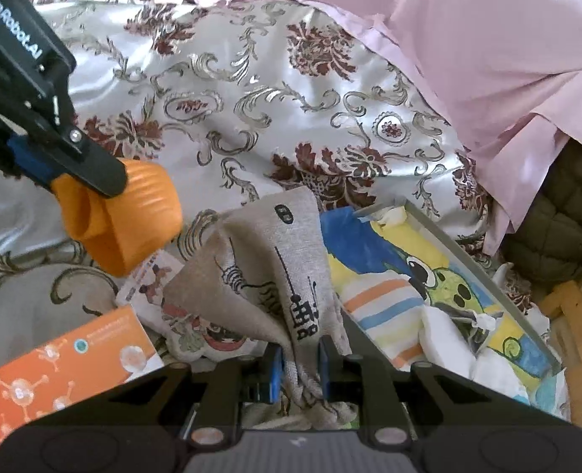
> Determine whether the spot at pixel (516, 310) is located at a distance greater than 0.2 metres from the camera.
Yes
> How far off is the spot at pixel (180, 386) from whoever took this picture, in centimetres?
That's 7.4 centimetres.
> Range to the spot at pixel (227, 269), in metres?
I'd estimate 0.144 metres.
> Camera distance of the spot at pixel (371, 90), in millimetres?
Its depth is about 491 millimetres.
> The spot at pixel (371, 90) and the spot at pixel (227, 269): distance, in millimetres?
Around 472 millimetres.
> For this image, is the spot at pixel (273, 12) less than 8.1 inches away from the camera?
No
